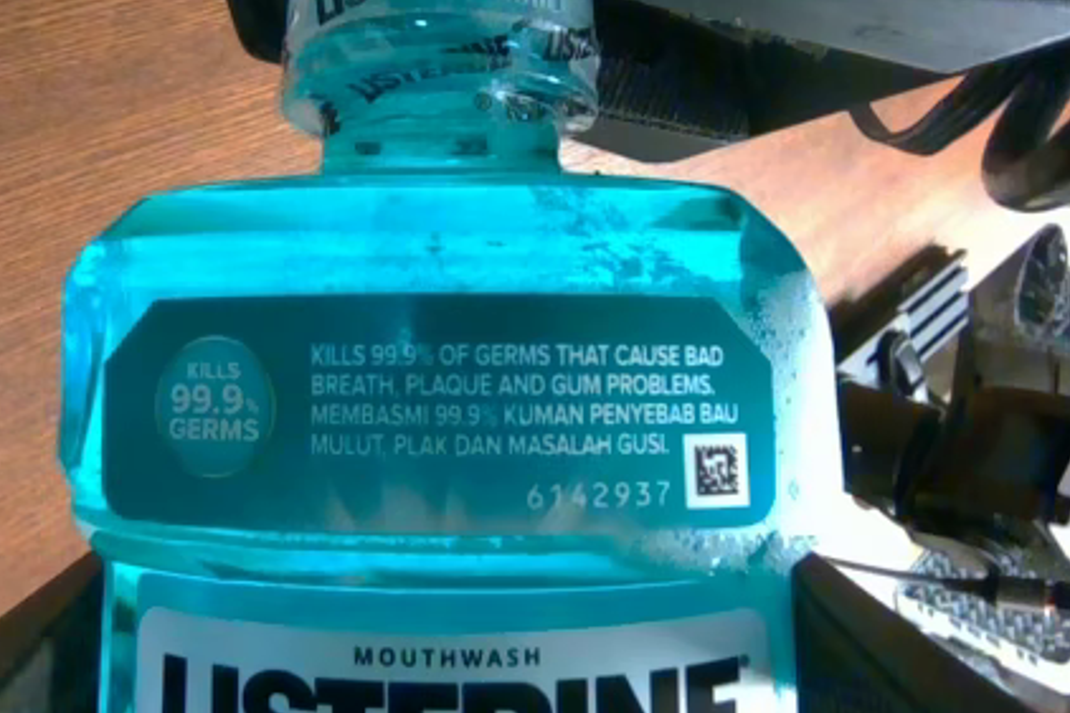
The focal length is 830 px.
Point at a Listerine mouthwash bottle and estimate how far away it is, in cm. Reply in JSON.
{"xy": [450, 445], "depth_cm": 6.7}
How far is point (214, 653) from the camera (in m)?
0.068
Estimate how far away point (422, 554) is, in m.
0.066
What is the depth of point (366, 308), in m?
0.068
